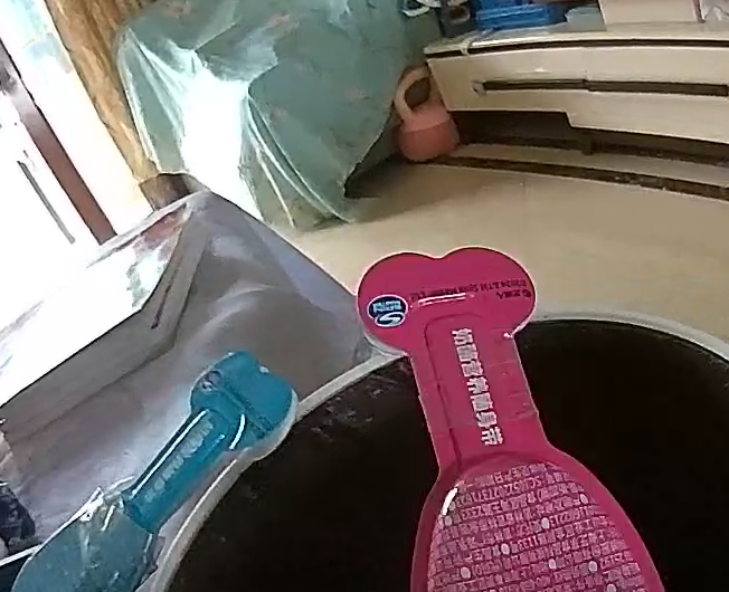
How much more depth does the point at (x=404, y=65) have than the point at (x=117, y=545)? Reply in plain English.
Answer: Around 1.52 m, I think.
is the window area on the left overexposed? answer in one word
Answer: yes
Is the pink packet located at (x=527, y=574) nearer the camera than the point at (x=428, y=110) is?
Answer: yes
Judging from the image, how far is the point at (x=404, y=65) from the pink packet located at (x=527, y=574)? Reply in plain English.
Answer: Close to 1.68 m.
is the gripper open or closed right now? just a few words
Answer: can't tell, gripper jaws not visible
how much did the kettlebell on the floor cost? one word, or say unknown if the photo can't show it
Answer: unknown
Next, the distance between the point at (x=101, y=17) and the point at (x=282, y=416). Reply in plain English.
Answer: About 2.20 m, straight-line.
